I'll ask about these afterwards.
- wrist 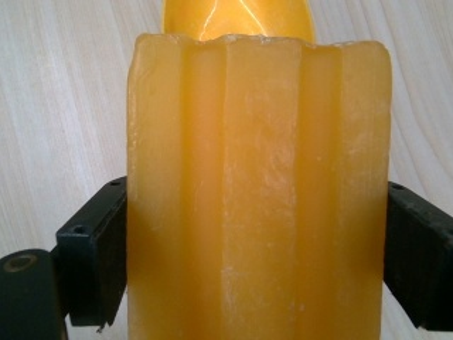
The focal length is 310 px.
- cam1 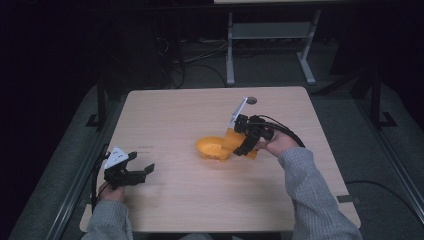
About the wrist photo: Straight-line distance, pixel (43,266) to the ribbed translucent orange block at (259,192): two inches.
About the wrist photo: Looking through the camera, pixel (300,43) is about three inches away.
